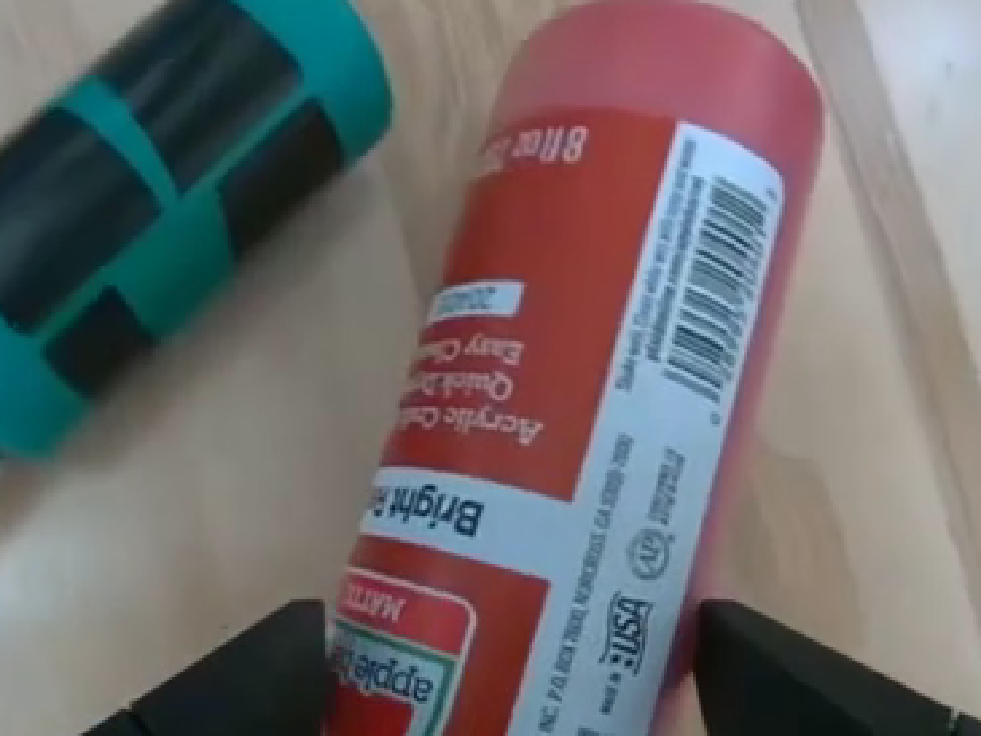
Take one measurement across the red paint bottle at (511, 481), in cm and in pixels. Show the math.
Actual size ~ 4.0 cm
Endpoints: (385, 450), (711, 531)
Apparent size = sqrt((711 - 385)**2 + (531 - 450)**2) = 336 px
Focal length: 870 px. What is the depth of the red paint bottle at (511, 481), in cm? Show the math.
Distance = focal length * actual size / apparent size = 870 * 4.0 / 336 = 10.4 cm
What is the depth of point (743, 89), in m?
0.105
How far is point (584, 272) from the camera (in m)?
0.100
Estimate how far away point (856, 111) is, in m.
0.170
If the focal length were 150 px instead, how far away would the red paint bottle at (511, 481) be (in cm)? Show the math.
Distance = focal length * actual size / apparent size = 150 * 4.0 / 336 = 1.8 cm
